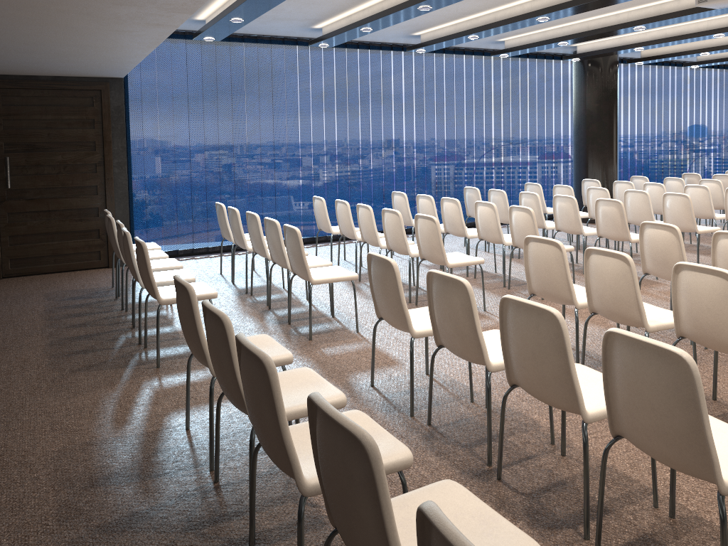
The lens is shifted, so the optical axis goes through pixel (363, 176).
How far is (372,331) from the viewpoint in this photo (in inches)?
202

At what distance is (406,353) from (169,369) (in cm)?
169

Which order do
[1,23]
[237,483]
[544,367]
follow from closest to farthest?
[544,367] < [237,483] < [1,23]

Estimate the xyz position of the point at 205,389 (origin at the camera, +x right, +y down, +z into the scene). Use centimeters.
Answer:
(-101, 136, 399)

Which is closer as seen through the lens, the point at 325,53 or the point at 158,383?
the point at 158,383

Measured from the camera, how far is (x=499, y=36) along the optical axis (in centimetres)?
966

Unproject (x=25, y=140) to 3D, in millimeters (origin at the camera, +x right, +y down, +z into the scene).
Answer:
(-4122, -443, 7598)

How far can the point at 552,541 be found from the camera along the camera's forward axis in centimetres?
241

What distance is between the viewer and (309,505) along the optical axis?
2688 millimetres

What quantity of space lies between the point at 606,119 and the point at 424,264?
5315 millimetres

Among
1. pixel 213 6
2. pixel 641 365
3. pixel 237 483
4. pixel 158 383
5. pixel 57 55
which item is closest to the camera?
pixel 641 365

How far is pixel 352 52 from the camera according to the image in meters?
9.79

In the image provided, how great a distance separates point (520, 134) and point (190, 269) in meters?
6.45

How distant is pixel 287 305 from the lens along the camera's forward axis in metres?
6.03

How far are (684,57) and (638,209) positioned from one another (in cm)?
451

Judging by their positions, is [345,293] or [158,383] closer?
[158,383]

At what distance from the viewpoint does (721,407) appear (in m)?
3.56

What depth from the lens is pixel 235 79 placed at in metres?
8.95

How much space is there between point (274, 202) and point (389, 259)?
593cm

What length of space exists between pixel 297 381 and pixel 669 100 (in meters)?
12.9

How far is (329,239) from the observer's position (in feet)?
32.3

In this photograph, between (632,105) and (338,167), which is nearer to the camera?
(338,167)

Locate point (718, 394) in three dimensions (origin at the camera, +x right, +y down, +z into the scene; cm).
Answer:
(213, 131, 375)
